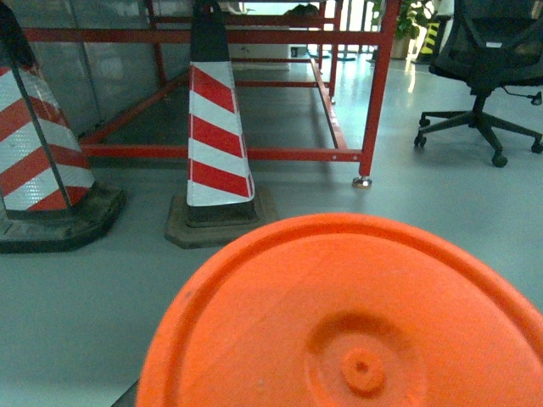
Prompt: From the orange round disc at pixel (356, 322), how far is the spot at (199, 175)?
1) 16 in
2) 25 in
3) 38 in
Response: 3

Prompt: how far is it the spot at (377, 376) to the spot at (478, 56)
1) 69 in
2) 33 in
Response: 1

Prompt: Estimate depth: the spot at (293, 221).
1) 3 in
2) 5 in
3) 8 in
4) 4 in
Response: 4

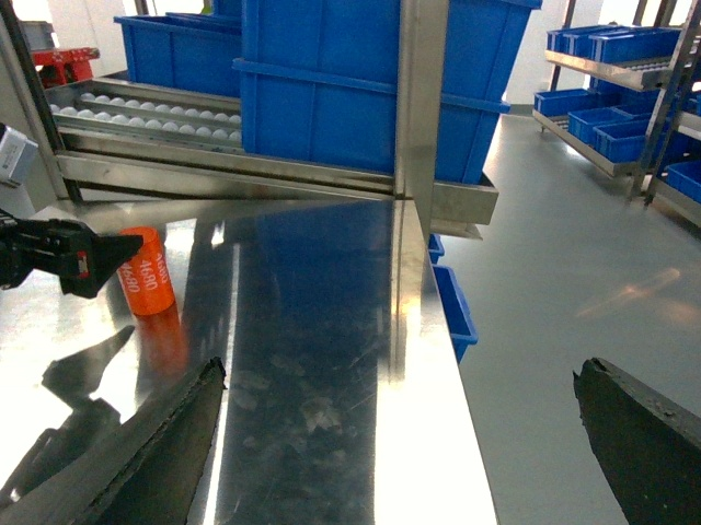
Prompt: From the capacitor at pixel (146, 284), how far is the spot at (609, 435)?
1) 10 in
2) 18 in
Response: 2

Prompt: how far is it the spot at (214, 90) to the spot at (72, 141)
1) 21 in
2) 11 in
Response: 1

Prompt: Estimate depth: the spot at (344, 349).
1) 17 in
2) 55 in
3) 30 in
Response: 1

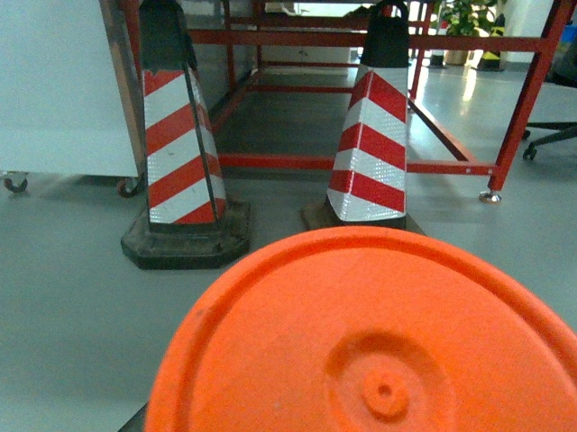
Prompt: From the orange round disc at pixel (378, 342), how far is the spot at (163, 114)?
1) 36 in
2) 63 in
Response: 1

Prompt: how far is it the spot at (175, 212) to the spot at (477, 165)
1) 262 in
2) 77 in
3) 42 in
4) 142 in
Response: 3

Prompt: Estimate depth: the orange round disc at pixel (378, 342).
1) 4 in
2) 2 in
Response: 1

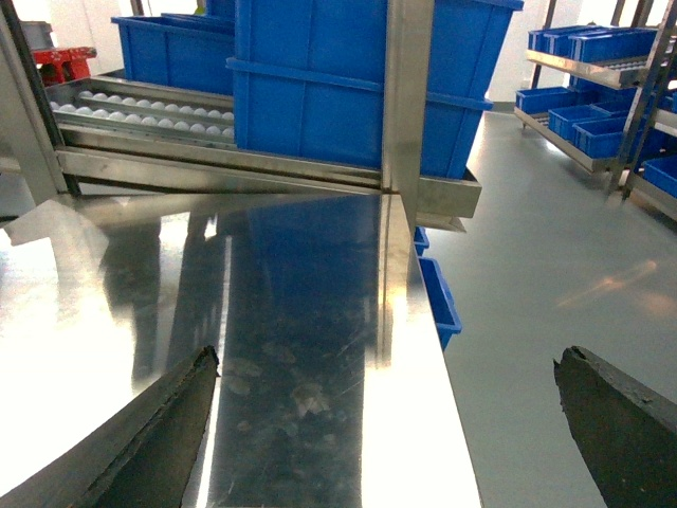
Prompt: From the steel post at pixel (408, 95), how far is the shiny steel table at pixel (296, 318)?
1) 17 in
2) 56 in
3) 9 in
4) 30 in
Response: 1

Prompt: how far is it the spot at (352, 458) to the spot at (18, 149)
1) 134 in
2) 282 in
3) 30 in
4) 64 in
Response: 3

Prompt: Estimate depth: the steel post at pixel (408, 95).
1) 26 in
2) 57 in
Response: 1

